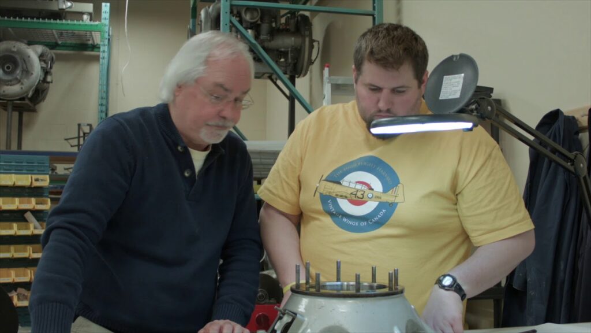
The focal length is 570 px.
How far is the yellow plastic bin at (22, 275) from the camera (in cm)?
347.5
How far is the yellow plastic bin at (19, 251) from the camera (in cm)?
349.8
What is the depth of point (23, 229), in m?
3.49
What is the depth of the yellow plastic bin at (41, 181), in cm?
352.0
